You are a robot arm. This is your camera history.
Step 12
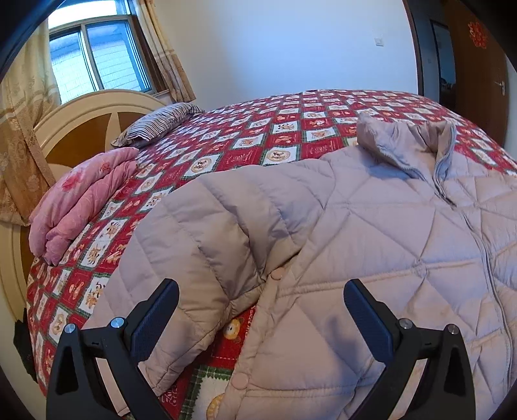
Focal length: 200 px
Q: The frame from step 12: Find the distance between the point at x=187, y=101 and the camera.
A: 152.5 cm
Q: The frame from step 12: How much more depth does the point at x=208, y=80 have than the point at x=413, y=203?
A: 143.4 cm
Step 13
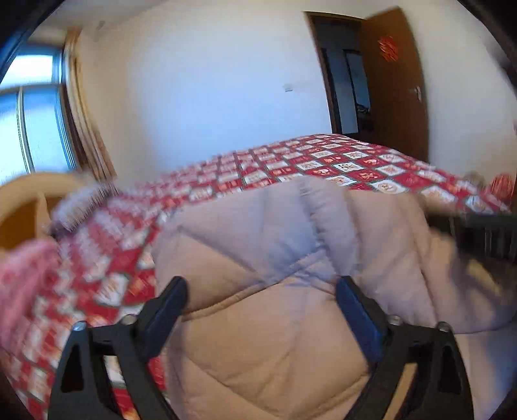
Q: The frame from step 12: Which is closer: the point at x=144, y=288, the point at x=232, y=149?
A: The point at x=144, y=288
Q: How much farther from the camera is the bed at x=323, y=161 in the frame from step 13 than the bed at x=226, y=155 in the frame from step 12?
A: 20.3 cm
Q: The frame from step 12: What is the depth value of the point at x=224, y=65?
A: 150.9 cm
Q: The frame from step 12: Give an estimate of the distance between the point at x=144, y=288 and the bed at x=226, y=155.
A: 37.2 cm
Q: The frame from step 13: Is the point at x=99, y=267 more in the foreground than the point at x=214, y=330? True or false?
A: False
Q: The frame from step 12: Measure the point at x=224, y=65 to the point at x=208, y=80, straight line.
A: 22.7 cm
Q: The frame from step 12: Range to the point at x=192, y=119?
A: 115.1 cm
